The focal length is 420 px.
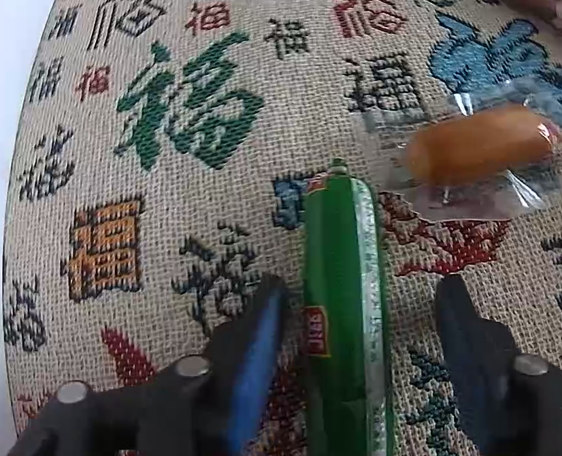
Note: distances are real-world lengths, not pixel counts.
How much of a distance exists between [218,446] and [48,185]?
0.446 ft

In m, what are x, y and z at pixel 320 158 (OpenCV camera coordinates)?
(0.014, -0.025, 0.150)

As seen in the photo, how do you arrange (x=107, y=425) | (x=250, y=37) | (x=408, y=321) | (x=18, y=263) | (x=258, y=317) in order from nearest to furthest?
(x=107, y=425) → (x=258, y=317) → (x=408, y=321) → (x=18, y=263) → (x=250, y=37)

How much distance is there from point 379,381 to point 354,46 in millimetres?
137

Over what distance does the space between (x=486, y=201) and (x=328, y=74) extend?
0.08 metres

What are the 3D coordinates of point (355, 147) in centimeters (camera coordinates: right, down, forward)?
(2.7, -2.9, 15.1)

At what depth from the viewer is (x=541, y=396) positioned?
0.06 metres

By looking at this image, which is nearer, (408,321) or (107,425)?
(107,425)

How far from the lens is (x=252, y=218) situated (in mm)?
145

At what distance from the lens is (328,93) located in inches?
6.33

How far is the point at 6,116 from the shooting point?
0.16 metres

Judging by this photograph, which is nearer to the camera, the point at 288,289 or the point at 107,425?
the point at 107,425

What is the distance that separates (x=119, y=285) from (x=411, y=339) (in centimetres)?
10.0

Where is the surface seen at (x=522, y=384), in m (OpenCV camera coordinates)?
(0.045, 0.032, 0.068)

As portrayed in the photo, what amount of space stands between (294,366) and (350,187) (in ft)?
0.19

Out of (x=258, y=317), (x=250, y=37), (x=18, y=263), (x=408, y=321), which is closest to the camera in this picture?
(x=258, y=317)

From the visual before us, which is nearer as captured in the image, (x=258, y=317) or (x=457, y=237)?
(x=258, y=317)

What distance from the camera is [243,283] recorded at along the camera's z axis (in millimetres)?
137

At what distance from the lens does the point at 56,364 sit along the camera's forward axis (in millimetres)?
132

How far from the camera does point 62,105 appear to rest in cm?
17.4

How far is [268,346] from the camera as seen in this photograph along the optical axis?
97 millimetres

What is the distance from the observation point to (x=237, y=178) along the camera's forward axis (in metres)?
0.15

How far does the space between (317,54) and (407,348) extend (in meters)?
0.12
